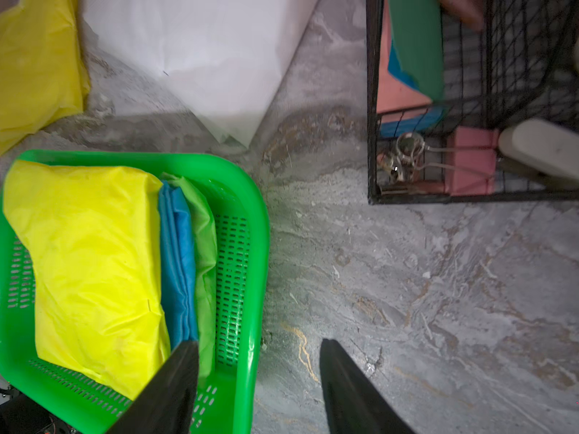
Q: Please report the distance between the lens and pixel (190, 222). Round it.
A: ~0.22 meters.
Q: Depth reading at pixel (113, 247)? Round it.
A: ~0.20 meters.
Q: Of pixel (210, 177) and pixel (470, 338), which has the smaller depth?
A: Pixel (210, 177).
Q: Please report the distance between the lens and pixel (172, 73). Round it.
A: ~0.29 meters.
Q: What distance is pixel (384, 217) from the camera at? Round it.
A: ~0.25 meters.
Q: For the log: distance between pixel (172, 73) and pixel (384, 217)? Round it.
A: ~0.30 meters.
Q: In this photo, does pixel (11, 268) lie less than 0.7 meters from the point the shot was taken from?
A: Yep.
